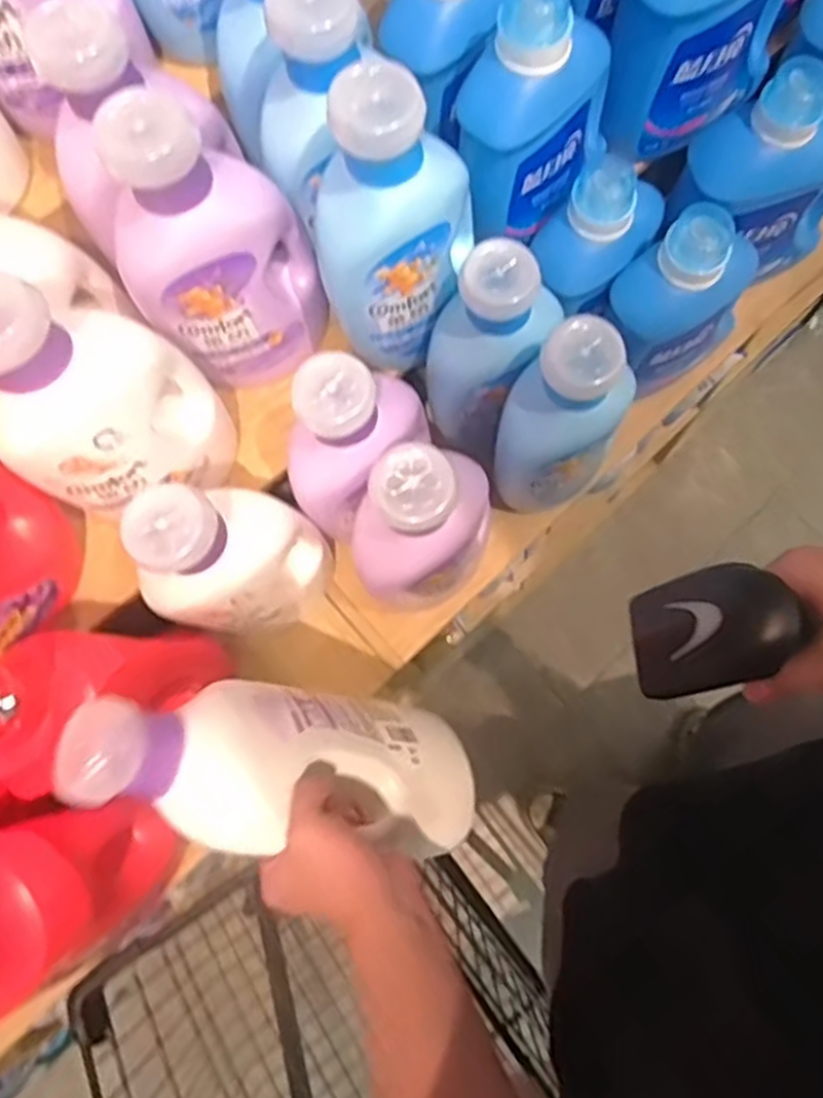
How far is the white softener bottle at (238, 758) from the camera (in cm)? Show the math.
Opposite edges: (58, 742), (474, 801)
Real span ≈ 31.5 cm
Span in the image = √((474 − 58)² + (801 − 742)²) = 420 px
Focal length ≈ 800 px
Depth = focal length × real span / span in the image = 800 × 31.5 / 420 = 60.0 cm
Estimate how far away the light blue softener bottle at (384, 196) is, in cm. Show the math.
Opposite edges: (408, 69), (374, 367)
Real span ≈ 24.1 cm
Span in the image = √((408 − 374)² + (367 − 69)²) = 300 px
Depth = focal length × real span / span in the image = 800 × 24.1 / 300 = 64.3 cm
